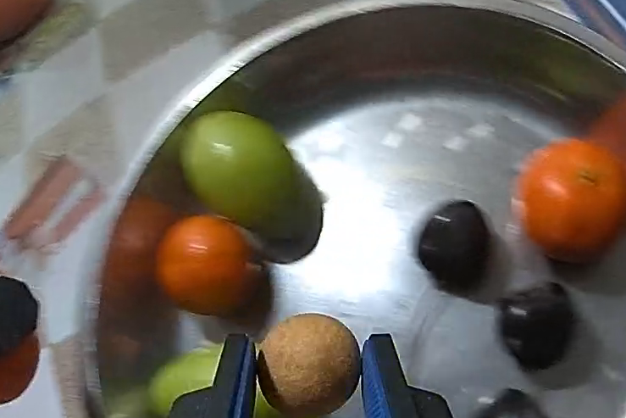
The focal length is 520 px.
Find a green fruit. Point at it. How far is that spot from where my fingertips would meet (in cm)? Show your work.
Where the fingertips would meet: at (306, 360), depth ≈ 12.9 cm
Green fruit: at (236, 164), depth ≈ 18.1 cm
Ahead = object depth − fingertip depth = 18.1 − 12.9 = 5.2 cm
Right of the fingertips ≈ -2.4 cm
Down from the fingertips ≈ -5.5 cm
Total distance = √(ahead² + right² + down²) = √(5.2² + (-2.4)² + (-5.5)²) = 7.9 cm
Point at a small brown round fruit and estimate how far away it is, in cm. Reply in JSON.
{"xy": [312, 359], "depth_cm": 11.7}
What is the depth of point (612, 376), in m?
0.148
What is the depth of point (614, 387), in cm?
14.6
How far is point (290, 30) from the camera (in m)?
0.199
